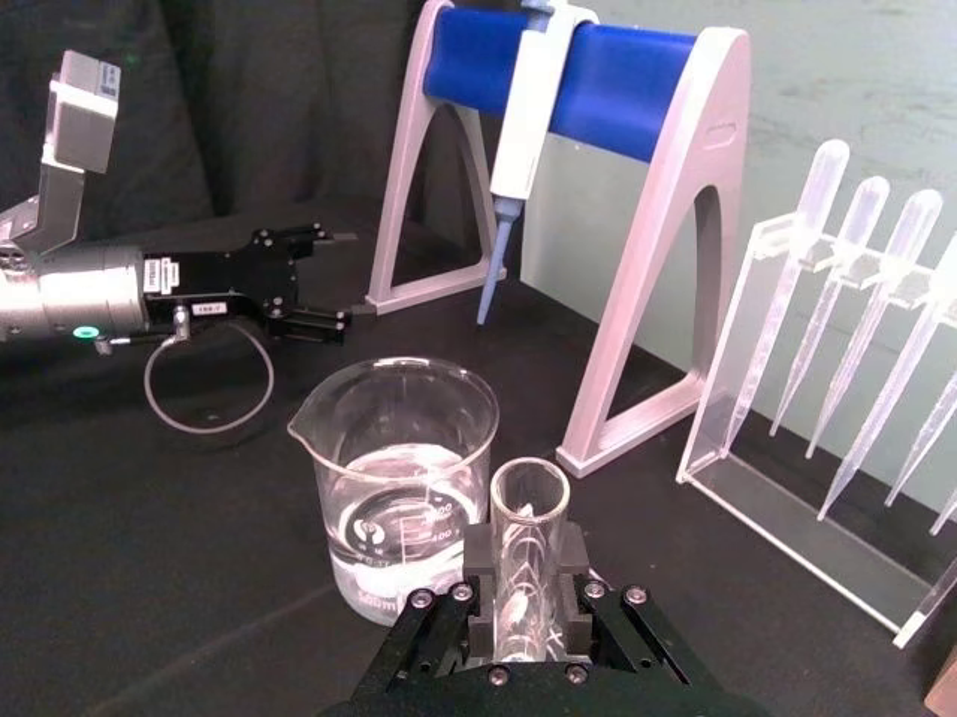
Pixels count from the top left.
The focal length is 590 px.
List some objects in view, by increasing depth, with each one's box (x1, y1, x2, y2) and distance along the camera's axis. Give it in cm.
- plastic transfer pipette: [806, 190, 942, 457], 26.0 cm
- plastic transfer pipette: [770, 176, 890, 436], 27.5 cm
- plastic transfer pipette: [722, 139, 849, 453], 28.1 cm
- clear acrylic rack: [677, 140, 957, 647], 30.8 cm
- glass beaker: [289, 357, 499, 624], 34.6 cm
- plastic transfer pipette: [477, 0, 598, 324], 36.0 cm

